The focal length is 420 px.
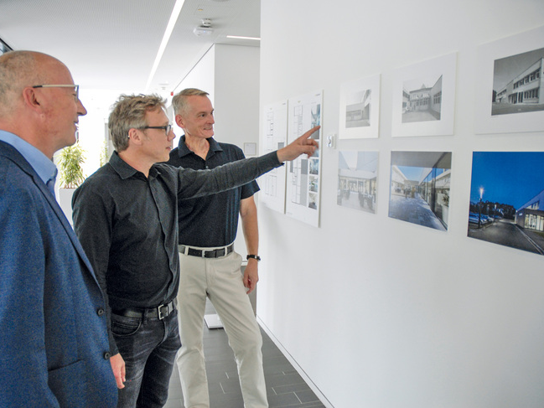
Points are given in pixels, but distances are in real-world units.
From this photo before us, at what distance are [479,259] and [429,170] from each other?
15.1 inches

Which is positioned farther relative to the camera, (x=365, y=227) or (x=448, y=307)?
(x=365, y=227)

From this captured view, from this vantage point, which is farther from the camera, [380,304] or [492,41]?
[380,304]

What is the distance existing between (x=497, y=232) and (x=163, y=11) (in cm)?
426

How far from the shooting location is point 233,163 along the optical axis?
1961mm

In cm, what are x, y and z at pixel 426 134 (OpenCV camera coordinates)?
(60, -27, 166)

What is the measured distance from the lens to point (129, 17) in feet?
15.7

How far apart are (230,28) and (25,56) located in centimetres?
429

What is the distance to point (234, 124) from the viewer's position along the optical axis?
594cm

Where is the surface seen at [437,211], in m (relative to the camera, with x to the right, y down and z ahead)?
(0.62, 0.03, 1.62)

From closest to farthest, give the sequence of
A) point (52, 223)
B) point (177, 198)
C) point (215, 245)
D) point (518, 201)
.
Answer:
1. point (52, 223)
2. point (518, 201)
3. point (177, 198)
4. point (215, 245)

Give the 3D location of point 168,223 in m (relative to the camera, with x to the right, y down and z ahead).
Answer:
(-0.42, 0.08, 1.71)

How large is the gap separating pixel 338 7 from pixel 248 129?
376 centimetres

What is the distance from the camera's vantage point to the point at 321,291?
260cm

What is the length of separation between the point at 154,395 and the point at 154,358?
0.17 metres

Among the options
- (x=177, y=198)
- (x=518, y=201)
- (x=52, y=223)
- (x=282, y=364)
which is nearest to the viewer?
(x=52, y=223)

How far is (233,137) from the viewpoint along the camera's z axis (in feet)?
19.6

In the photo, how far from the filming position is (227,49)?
5833 millimetres

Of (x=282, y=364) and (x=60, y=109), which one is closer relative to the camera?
(x=60, y=109)

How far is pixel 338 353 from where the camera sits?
2.41m

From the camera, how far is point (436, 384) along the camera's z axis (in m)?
1.66

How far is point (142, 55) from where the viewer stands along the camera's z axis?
694 cm

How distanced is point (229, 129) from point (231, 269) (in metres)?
3.77
